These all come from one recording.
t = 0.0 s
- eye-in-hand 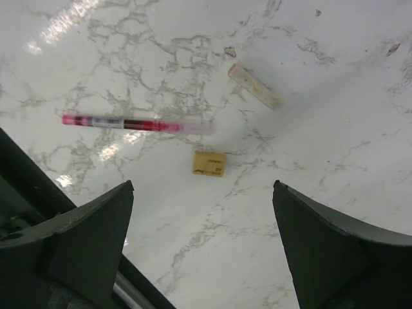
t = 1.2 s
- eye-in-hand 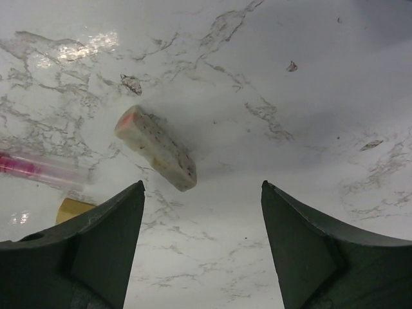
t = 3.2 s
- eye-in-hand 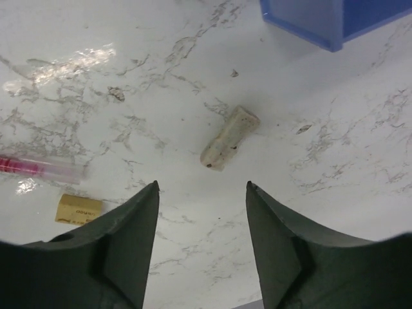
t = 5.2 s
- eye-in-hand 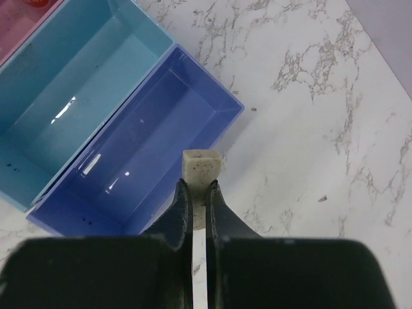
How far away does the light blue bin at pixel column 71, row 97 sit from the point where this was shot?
240 mm
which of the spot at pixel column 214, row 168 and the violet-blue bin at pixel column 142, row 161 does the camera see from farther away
the violet-blue bin at pixel column 142, row 161
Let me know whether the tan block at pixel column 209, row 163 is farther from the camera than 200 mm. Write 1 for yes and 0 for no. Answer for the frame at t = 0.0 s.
1
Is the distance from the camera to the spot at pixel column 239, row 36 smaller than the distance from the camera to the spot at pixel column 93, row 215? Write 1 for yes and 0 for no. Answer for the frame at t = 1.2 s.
0
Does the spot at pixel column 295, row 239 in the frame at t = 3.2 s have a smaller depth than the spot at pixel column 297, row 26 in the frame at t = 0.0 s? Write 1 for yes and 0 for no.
1
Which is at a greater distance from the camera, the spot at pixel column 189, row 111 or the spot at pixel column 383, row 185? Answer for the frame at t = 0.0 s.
the spot at pixel column 383, row 185
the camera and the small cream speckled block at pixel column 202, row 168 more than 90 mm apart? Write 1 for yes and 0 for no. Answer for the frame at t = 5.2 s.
1
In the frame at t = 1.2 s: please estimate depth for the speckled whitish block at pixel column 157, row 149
132 mm
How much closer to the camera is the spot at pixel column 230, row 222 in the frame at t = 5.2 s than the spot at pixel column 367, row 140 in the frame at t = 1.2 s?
70 mm
